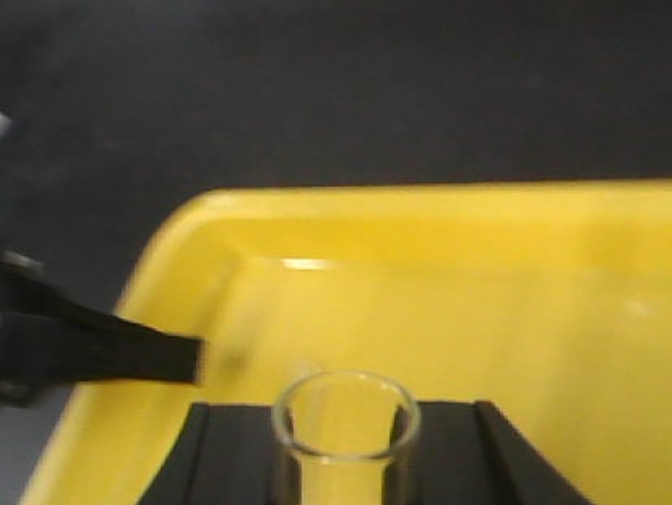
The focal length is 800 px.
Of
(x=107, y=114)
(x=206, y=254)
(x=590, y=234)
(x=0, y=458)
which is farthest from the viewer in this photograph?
(x=107, y=114)

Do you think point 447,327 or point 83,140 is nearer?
point 447,327

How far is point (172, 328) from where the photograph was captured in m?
0.396

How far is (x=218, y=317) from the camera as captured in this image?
0.405 metres

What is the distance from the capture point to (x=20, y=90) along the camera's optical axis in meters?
0.711

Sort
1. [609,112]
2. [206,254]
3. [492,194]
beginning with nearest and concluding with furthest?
[492,194] < [609,112] < [206,254]

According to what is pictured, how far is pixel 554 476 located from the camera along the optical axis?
9.1cm

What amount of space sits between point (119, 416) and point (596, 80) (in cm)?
27.0

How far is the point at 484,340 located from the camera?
0.321 meters

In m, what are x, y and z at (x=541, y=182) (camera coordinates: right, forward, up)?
(0.089, 0.349, 0.031)

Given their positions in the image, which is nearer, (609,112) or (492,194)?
(492,194)

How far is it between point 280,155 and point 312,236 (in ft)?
0.318

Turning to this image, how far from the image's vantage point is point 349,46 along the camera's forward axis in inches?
19.08

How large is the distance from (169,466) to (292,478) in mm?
15

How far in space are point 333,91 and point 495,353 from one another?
214 millimetres

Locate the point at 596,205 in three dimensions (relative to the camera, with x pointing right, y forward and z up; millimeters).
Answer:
(94, 290, 17)

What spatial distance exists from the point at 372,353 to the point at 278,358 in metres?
0.053

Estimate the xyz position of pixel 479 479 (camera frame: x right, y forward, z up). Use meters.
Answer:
(0.018, 0.099, -0.028)

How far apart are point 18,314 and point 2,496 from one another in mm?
197

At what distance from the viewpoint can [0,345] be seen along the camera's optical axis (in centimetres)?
28.2

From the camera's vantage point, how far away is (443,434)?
109 mm

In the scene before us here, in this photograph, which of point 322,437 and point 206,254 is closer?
point 322,437

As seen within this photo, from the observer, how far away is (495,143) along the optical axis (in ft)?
1.232
